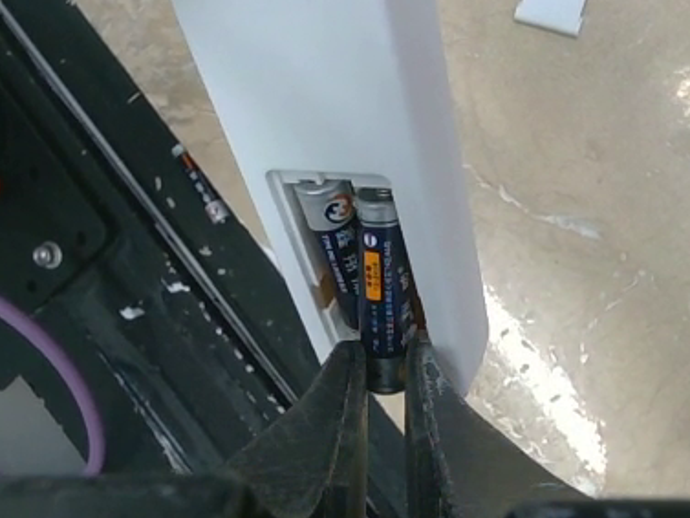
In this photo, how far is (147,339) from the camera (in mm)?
361

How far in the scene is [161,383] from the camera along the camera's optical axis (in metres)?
0.36

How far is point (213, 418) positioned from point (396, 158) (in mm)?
270

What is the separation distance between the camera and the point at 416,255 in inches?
4.98

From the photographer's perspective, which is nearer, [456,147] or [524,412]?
[456,147]

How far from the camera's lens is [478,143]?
300 millimetres

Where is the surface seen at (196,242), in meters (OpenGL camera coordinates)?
(-0.072, 0.008, -0.357)

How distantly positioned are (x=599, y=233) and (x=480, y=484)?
23.4 cm

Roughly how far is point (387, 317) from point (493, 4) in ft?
0.65

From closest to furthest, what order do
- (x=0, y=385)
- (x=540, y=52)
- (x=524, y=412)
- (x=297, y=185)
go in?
(x=297, y=185) < (x=540, y=52) < (x=524, y=412) < (x=0, y=385)

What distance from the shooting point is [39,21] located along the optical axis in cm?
36.5

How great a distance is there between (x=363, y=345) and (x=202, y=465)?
0.25 m

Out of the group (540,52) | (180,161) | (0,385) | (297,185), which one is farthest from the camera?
(0,385)

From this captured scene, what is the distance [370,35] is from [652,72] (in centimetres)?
21.4

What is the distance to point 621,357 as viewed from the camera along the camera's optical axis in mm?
293

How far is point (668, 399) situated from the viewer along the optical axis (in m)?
0.29

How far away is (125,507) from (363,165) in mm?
88

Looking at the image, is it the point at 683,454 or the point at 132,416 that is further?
the point at 132,416

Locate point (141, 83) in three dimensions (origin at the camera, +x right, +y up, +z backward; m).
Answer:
(-0.095, 0.083, -0.347)

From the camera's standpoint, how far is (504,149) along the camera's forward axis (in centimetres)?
29.7

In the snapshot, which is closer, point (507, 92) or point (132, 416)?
point (507, 92)

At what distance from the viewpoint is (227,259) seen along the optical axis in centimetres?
35.0

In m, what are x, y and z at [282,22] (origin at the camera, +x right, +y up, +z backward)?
(-0.009, 0.034, -0.104)
